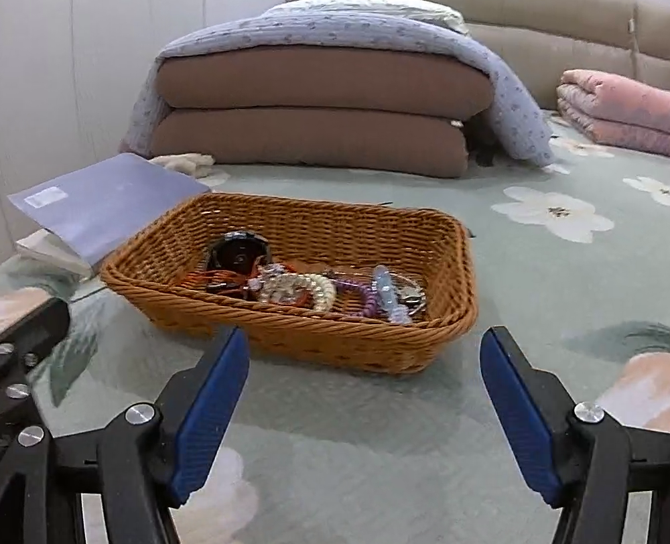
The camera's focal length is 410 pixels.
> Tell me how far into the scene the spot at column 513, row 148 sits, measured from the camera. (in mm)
701
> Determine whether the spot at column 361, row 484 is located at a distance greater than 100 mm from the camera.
Yes.
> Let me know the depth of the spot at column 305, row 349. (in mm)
282
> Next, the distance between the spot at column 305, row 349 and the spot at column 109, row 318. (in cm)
19.4
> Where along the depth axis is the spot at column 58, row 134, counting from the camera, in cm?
108.4
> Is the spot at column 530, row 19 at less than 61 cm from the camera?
No.
